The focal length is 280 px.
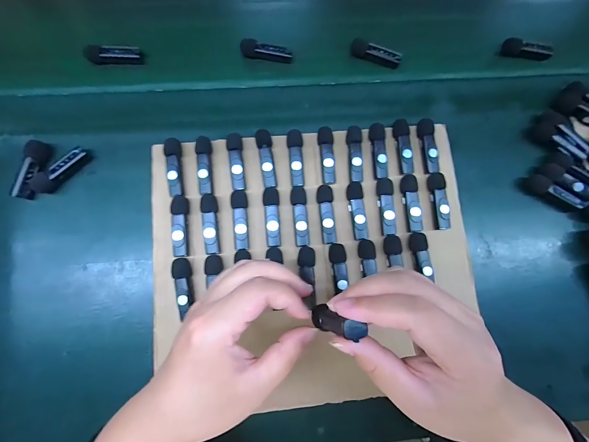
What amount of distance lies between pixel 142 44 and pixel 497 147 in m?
0.582

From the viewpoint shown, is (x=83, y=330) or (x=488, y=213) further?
(x=488, y=213)

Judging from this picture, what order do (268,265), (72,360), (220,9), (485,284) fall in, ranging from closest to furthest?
1. (268,265)
2. (72,360)
3. (485,284)
4. (220,9)

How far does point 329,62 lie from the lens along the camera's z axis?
37.0cm

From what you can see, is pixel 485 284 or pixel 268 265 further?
pixel 485 284

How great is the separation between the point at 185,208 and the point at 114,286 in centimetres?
11.3

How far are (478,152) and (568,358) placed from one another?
25.5 cm

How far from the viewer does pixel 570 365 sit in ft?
1.049

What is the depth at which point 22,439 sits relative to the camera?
10.75 inches

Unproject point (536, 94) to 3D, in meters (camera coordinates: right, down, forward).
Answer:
(0.305, -0.159, 0.361)

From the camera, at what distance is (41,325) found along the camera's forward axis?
294 millimetres

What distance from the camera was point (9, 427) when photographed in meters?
0.277

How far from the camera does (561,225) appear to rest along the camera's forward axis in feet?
1.130

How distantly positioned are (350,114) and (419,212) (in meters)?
0.141

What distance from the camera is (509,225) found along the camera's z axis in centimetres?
33.3

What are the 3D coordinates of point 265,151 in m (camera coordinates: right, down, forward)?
(-0.033, -0.078, 0.318)

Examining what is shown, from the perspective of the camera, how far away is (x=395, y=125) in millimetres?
336

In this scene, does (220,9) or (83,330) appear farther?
(220,9)

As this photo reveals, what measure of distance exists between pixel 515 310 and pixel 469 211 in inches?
4.83

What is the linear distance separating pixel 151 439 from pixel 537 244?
1.386 feet

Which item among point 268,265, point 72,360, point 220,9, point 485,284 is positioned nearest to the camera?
point 268,265

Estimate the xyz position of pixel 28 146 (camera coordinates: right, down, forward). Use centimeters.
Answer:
(-28.8, -8.1, 30.4)

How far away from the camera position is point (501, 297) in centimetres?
32.7
